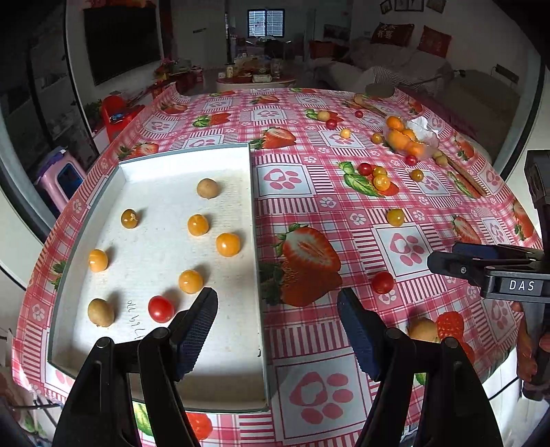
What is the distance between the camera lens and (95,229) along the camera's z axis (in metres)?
0.195

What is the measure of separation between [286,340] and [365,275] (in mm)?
96

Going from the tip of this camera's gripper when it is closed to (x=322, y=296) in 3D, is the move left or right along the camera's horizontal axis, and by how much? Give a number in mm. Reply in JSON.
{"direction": "right", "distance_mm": 40}

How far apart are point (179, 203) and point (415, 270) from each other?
280mm

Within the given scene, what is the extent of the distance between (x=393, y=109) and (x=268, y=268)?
68.1 cm

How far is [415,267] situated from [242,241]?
0.608ft

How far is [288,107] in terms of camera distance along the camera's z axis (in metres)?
0.452

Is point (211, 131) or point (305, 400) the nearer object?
point (305, 400)

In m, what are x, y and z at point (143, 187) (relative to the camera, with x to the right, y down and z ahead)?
(-0.193, -0.068, 0.257)

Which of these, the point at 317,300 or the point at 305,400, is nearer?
the point at 305,400

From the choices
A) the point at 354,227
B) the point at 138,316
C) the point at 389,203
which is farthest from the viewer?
the point at 389,203

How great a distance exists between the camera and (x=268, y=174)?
275mm

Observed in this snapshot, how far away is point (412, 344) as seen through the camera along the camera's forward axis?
6.1 cm

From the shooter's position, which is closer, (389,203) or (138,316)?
(138,316)

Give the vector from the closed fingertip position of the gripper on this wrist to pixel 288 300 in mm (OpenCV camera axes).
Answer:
(10, 20, 43)

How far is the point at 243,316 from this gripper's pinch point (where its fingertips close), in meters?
0.051

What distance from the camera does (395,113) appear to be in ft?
1.650

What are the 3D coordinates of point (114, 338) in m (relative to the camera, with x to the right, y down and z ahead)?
(-0.147, 0.094, 0.133)

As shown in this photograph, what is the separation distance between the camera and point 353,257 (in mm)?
200

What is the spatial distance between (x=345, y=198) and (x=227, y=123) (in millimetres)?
297

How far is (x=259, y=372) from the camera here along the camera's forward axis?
134mm

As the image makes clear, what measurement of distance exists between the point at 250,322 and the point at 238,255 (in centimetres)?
6.4

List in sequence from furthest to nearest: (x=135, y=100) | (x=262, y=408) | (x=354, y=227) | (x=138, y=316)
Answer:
(x=135, y=100), (x=354, y=227), (x=138, y=316), (x=262, y=408)

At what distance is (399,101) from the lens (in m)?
0.550

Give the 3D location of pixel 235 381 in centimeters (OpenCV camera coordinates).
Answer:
(-3.1, 10.8, 12.8)

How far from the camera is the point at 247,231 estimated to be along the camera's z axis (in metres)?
0.213

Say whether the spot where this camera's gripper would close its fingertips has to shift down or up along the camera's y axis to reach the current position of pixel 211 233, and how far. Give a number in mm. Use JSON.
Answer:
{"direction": "up", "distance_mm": 37}
